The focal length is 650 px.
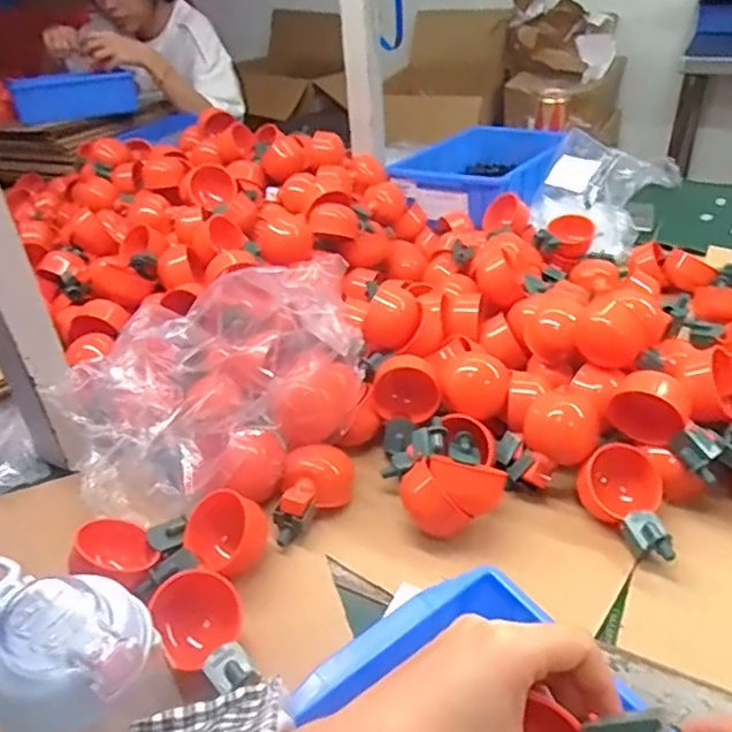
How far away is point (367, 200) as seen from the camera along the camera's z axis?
3.025 feet

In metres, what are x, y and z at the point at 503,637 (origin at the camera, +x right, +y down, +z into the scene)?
(0.052, 0.102, 0.244)

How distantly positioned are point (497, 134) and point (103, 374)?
870 mm

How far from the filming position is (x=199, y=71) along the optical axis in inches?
62.80

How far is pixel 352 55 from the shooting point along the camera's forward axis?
96.8cm

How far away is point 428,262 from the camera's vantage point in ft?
2.729

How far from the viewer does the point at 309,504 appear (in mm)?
529

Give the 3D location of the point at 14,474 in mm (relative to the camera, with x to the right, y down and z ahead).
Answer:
(-330, 102, 606)

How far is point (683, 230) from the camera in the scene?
3.324 feet

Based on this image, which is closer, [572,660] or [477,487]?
[572,660]

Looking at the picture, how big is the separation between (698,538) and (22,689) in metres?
0.490

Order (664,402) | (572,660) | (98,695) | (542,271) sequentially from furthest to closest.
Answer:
(542,271) > (664,402) > (98,695) > (572,660)

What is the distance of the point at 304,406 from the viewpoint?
1.764 feet

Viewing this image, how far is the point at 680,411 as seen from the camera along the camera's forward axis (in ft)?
1.767

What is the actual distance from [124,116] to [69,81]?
14.2cm

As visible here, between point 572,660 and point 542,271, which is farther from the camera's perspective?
point 542,271

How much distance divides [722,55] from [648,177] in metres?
1.432

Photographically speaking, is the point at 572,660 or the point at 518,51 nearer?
the point at 572,660

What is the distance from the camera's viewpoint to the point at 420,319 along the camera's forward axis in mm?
632

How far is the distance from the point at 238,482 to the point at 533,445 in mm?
250

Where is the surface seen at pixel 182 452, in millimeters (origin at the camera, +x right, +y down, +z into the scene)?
(-157, 74, 553)

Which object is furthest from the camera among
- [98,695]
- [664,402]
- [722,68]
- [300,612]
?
[722,68]

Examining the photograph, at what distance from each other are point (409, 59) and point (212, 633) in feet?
8.277
